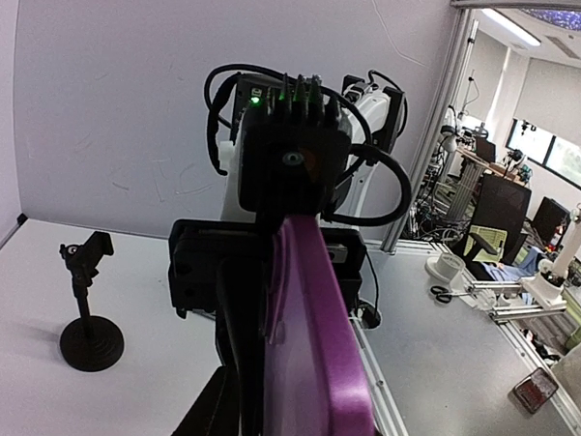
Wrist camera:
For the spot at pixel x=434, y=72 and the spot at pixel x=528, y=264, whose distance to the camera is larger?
Comparing how far the spot at pixel x=434, y=72 and the spot at pixel x=528, y=264 are from the camera, the farther is the spot at pixel x=528, y=264.

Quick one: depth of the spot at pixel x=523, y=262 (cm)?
The estimated depth of the spot at pixel x=523, y=262 from the camera is 194.5 cm.

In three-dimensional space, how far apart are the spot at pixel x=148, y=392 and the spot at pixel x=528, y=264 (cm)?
The segment joining the spot at pixel x=148, y=392 and the spot at pixel x=528, y=264 has a length of 240.0 cm.

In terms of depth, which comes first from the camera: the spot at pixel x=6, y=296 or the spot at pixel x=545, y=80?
Between the spot at pixel x=6, y=296 and the spot at pixel x=545, y=80, the one closer to the camera is the spot at pixel x=6, y=296.

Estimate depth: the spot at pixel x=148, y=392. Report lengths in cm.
From where the picture was taken, the spot at pixel x=148, y=392 is about 41.6 cm away.

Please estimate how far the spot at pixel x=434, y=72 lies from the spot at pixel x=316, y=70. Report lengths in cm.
Taking depth into account, the spot at pixel x=434, y=72 and the spot at pixel x=316, y=70 are 31.9 cm apart.

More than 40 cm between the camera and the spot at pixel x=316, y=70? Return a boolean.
true

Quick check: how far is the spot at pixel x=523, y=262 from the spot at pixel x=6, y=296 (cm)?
The Euclidean distance from the spot at pixel x=523, y=262 to the spot at pixel x=6, y=296 measures 267.9 cm.

